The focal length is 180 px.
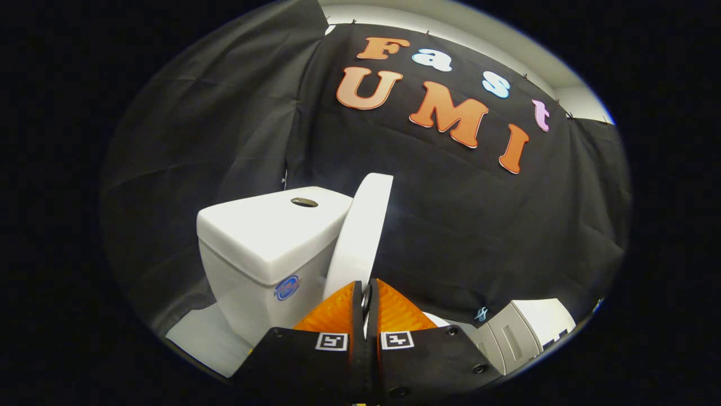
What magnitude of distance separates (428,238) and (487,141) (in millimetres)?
759

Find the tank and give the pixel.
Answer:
(270, 242)

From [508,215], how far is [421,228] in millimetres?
590

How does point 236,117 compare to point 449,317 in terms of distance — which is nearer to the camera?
point 236,117

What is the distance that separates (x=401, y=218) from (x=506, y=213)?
682 mm

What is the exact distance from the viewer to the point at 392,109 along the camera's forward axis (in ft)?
2.954

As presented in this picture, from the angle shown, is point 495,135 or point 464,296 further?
point 464,296

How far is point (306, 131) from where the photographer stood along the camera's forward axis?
1.087m

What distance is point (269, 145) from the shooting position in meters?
0.919

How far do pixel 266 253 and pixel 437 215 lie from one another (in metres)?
0.979

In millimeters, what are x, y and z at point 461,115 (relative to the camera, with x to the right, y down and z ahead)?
(548, -598, 801)

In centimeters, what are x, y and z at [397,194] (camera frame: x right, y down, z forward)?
(18.1, -7.7, 102.6)

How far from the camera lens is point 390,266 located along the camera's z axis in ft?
3.779

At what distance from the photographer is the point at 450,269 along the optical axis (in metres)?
1.039

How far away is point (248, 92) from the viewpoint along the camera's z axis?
0.594 m

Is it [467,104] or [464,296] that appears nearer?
[467,104]

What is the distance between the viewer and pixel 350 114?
977 mm

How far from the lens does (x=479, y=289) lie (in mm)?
1004
